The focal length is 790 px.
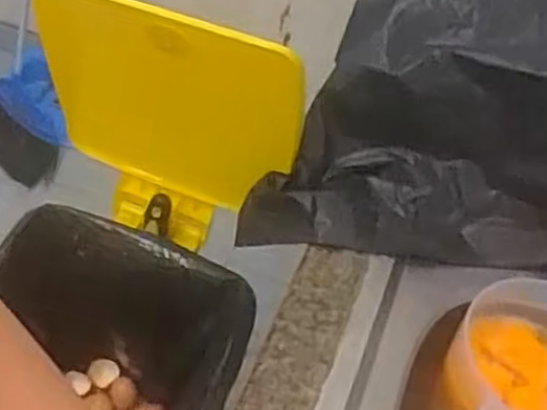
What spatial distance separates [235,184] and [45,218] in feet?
0.885

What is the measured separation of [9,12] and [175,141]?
1385 millimetres

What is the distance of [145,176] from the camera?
1074 mm

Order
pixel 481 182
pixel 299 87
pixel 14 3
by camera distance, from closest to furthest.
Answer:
pixel 299 87, pixel 481 182, pixel 14 3

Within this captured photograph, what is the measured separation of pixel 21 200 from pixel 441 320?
1274 millimetres

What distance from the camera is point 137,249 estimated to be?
1058 mm

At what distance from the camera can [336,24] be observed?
184.4cm

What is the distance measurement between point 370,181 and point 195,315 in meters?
0.311

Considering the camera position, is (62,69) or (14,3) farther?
(14,3)

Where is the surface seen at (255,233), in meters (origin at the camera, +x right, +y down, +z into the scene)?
(-0.021, 0.031, 0.884)

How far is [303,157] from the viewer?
93.8 cm

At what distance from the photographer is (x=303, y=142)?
3.083ft

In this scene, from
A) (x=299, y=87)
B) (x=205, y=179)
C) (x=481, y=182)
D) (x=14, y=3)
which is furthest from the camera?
(x=14, y=3)

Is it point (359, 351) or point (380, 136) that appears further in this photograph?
point (380, 136)

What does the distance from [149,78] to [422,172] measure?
1.069ft

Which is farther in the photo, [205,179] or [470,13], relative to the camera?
[205,179]

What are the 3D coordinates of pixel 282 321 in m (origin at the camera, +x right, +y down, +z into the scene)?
(0.007, 0.112, 0.792)

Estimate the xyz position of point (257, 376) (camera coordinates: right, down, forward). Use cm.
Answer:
(-1.6, 15.6, 75.5)

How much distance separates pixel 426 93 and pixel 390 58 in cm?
5.4

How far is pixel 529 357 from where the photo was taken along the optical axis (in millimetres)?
843

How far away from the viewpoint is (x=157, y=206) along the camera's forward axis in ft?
3.409

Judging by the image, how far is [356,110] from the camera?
2.973 ft

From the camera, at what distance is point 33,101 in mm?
1912
